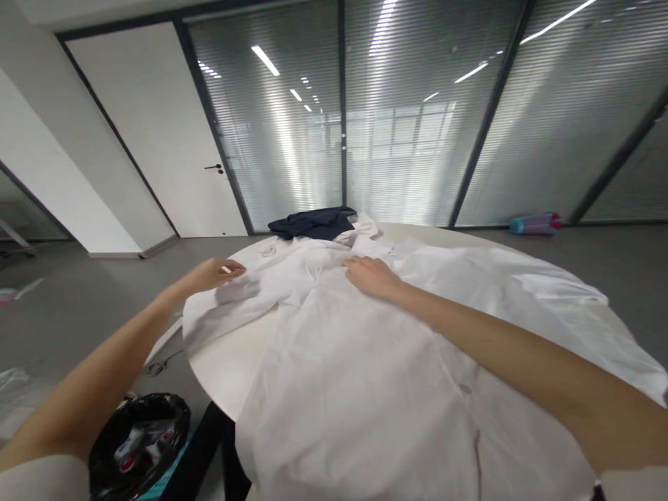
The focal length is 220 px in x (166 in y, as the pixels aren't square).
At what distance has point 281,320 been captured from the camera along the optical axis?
1.277 ft

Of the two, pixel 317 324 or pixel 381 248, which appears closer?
pixel 317 324

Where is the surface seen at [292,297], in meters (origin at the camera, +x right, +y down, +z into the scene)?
(-0.080, 0.120, 0.419)

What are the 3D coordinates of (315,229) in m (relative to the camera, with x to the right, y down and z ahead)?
(-0.050, -0.074, 0.571)

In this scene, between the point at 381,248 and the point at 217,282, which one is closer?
the point at 217,282

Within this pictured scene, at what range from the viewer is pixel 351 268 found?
442mm

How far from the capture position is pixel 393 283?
39.5 centimetres

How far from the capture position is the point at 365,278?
1.377 feet

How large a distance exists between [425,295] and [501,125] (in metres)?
2.420

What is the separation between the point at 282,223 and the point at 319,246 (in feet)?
0.643

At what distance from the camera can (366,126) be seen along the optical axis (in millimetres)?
6022

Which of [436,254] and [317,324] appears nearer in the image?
[317,324]

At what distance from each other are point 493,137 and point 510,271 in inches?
83.91

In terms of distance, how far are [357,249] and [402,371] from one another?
0.365 meters

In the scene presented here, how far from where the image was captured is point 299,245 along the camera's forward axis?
21.89 inches

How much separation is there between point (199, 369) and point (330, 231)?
17.30 inches

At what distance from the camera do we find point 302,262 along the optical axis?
494 millimetres

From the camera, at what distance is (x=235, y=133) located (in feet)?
5.948

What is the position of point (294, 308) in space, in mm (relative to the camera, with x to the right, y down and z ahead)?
(-76, 146, 412)

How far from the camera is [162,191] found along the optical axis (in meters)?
2.112

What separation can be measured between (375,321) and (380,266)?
0.132m
